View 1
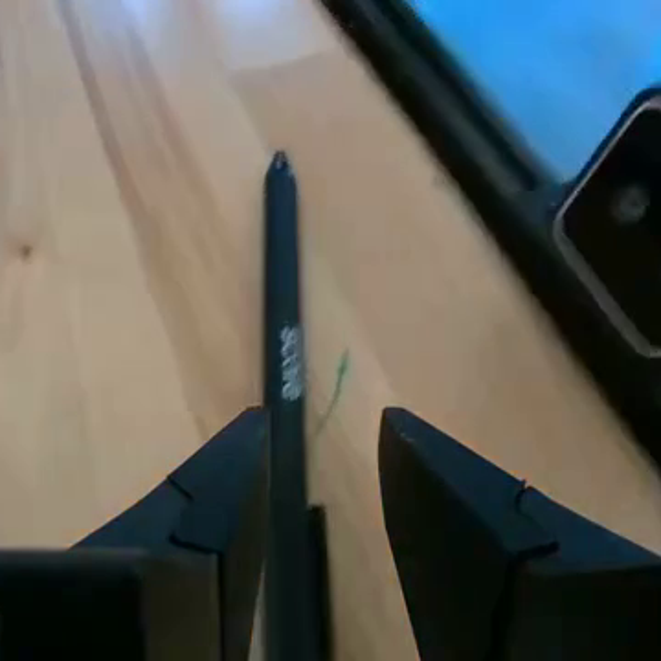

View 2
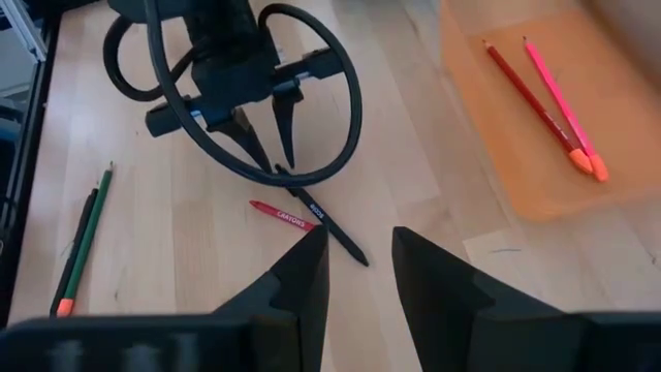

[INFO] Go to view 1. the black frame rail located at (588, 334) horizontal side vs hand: right
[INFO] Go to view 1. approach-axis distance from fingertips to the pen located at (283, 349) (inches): 1.5
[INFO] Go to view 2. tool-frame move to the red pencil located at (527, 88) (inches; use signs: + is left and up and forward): [-8.0, +1.0, +11.1]
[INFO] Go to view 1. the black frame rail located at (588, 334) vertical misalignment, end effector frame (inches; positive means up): +0.2
